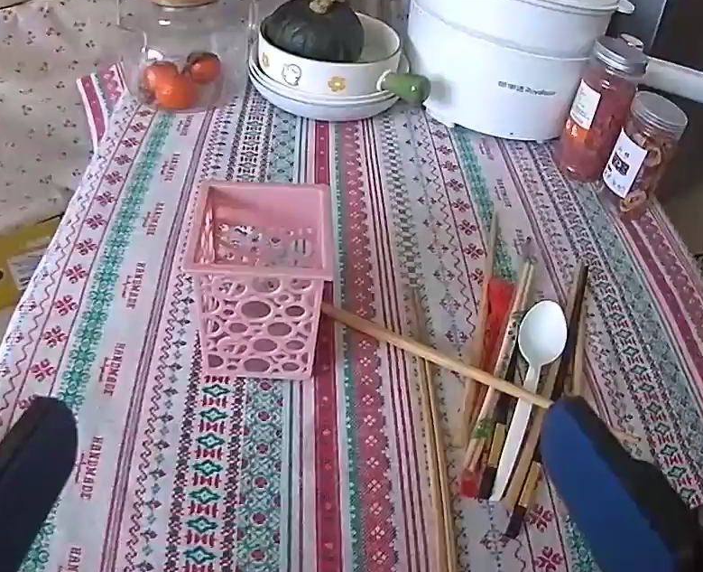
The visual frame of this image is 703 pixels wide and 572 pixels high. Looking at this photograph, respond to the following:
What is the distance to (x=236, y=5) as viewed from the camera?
0.53m

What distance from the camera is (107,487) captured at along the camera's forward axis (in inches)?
10.73

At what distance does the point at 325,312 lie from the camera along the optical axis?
1.258ft

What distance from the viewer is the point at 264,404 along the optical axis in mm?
329

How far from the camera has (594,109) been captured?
48.6cm

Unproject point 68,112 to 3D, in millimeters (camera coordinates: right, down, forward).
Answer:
(-366, -222, 627)

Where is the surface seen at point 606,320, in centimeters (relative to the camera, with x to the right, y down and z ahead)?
(20.5, 3.0, 41.2)

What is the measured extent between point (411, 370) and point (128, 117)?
378 mm

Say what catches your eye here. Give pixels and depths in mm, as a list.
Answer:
- white plastic spoon (533,363): 364 mm
- pink openwork utensil holder (260,283): 281 mm

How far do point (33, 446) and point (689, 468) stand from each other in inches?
15.33

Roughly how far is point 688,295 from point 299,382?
35.8cm

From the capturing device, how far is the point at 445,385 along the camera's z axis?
0.35 metres

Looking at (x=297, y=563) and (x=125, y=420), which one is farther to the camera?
(x=125, y=420)

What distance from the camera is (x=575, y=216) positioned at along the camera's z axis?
50.1 cm

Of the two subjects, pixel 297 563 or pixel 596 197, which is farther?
pixel 596 197

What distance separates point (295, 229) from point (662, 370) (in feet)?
0.98

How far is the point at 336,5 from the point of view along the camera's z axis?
51.0 centimetres
